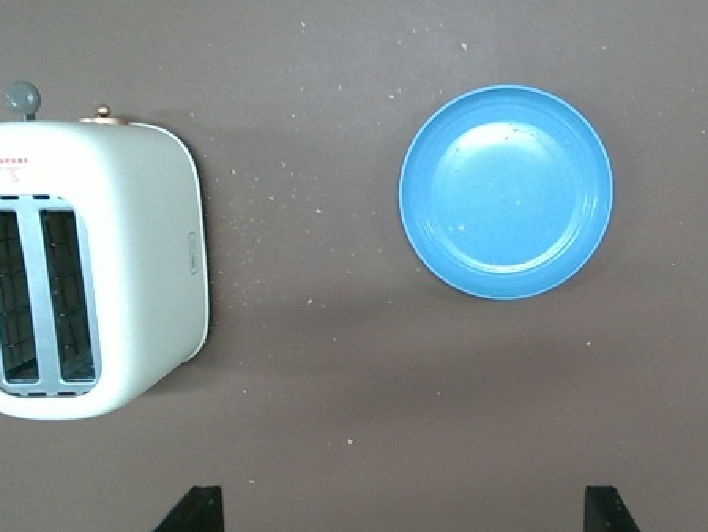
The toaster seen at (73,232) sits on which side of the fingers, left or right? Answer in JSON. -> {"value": "left"}
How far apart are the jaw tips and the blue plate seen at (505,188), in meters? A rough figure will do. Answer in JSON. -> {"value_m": 0.45}
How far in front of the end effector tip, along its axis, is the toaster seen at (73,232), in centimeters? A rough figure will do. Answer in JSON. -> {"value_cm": 31}
